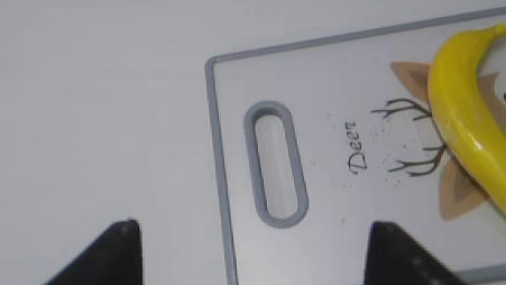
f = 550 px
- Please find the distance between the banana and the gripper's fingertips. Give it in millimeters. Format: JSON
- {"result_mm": 312}
